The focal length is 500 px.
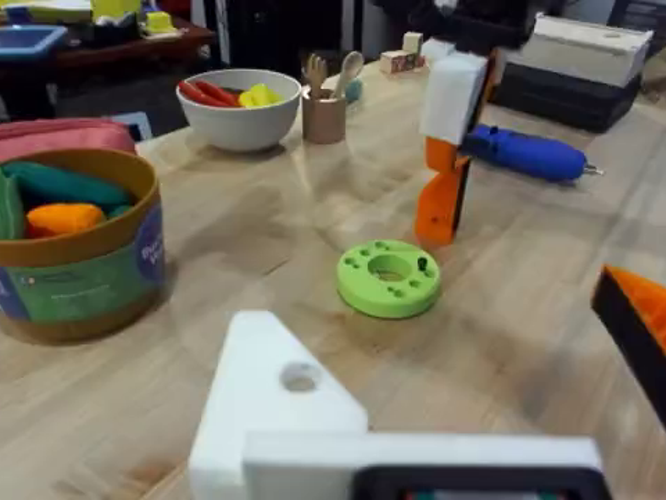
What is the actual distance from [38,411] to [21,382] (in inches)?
1.30

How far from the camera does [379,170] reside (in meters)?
0.626

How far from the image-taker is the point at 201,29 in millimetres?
1601

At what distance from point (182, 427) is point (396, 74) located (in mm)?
788

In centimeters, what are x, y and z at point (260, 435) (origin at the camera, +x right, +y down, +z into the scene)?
(-1.5, 3.8, 10.5)

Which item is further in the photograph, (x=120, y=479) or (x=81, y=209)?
(x=81, y=209)

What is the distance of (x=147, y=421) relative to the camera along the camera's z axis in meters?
0.333

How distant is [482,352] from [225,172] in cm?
37.6

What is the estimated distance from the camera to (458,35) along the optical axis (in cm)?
36.2

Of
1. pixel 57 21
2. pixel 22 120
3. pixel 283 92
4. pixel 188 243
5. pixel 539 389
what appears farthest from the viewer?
pixel 57 21

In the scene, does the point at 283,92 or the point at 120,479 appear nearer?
the point at 120,479

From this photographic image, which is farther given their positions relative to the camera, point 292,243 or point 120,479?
point 292,243

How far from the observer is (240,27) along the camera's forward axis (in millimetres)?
2081

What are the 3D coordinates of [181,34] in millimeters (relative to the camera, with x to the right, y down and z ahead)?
(-450, -642, 1543)

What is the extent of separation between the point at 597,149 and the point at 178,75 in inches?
143.20

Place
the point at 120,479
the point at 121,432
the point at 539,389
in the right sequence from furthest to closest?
the point at 539,389 > the point at 121,432 > the point at 120,479

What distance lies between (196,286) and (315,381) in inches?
12.95

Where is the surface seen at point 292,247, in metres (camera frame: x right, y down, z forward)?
(-0.039, -0.002, 0.489)

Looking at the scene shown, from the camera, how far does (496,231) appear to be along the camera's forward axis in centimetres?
51.6

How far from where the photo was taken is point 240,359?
0.138 metres

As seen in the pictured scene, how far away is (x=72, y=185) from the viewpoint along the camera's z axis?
413 mm

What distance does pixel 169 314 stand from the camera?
0.414 m

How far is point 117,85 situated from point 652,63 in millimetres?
3299
